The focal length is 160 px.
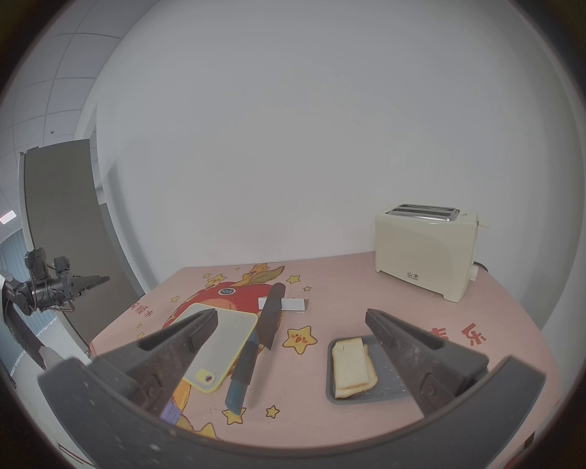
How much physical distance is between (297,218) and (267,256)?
0.16m

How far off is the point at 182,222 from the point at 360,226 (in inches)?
24.83

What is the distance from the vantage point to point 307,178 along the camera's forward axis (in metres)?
0.50

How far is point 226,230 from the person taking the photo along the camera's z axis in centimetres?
51.2

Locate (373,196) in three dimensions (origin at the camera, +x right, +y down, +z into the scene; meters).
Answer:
(0.287, -0.134, 0.517)

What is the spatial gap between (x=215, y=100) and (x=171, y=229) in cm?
48.9

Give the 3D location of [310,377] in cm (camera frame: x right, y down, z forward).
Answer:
(2.9, 22.5, 19.6)

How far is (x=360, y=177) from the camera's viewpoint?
50.2cm

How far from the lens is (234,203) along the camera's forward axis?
0.50 m

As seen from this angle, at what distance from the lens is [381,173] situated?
1.633ft

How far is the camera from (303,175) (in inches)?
19.43

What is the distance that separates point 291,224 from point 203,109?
516 millimetres

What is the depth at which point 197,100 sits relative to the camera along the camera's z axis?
40.7 centimetres

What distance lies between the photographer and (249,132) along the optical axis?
0.45 metres

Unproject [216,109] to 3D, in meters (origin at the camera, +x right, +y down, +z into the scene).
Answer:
(-0.258, -0.428, 0.423)

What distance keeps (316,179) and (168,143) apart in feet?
1.79

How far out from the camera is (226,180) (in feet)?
1.57

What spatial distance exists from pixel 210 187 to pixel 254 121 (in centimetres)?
26.2
